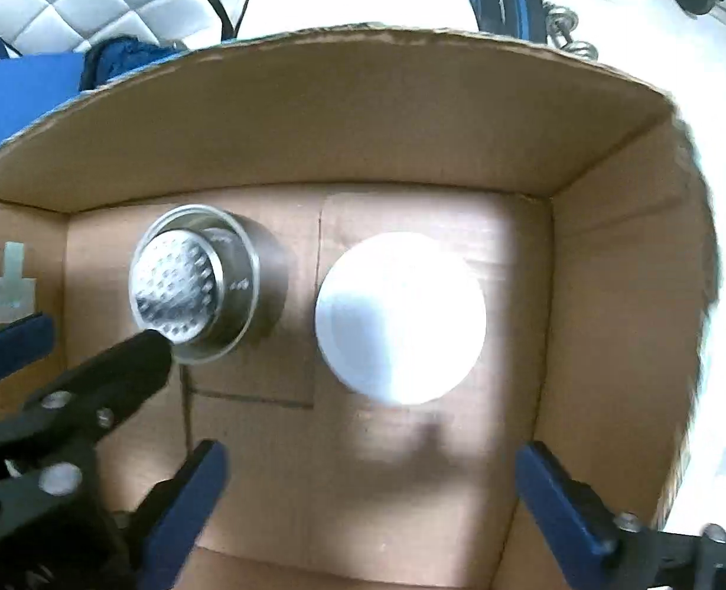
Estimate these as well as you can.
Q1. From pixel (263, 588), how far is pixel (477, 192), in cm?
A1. approximately 27.3 cm

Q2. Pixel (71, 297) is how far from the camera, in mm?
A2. approximately 201 mm

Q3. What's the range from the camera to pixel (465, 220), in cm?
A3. approximately 17.6 cm

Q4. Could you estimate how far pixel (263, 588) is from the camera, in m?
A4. approximately 0.175 m

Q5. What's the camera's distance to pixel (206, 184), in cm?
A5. approximately 18.1 cm

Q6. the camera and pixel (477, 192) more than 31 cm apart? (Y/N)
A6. N

